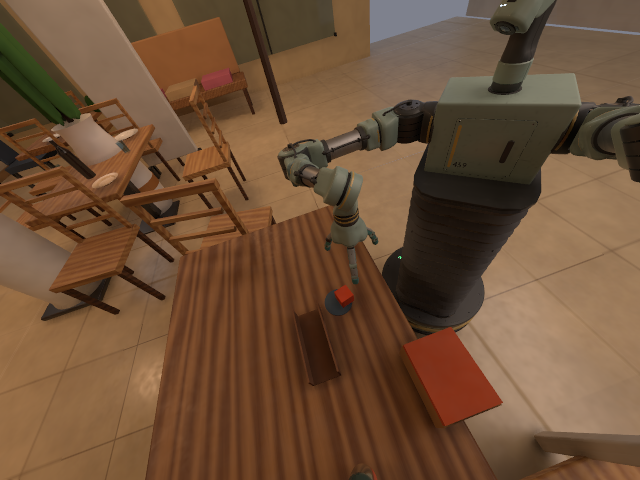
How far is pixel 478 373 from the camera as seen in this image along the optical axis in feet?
1.731

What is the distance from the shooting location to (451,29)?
524.9 centimetres

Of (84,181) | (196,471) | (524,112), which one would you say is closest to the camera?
(524,112)

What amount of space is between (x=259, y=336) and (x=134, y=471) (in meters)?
1.269

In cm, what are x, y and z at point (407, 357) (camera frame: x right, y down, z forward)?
(23.2, 31.2, 59.8)

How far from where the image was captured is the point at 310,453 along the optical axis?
0.576 meters

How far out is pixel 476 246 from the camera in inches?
28.35

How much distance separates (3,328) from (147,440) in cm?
201.5

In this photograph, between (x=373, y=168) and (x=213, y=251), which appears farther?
(x=373, y=168)

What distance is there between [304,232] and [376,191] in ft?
4.647

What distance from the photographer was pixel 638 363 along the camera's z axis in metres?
1.113

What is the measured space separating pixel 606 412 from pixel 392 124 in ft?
5.307

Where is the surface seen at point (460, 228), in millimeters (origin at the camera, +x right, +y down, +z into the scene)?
(434, -36, 696)

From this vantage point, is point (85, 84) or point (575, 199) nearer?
point (575, 199)

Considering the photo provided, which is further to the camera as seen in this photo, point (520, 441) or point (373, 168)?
point (373, 168)

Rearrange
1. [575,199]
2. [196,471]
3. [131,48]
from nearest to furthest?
[196,471] → [575,199] → [131,48]

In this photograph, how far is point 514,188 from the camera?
612mm

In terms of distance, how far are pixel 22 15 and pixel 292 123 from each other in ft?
8.916

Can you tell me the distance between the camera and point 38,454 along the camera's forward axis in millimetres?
1344

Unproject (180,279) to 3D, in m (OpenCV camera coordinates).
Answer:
(-0.631, 0.179, 1.020)

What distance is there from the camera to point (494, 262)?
156.8 centimetres

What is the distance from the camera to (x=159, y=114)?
2.746 metres

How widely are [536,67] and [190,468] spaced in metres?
5.396
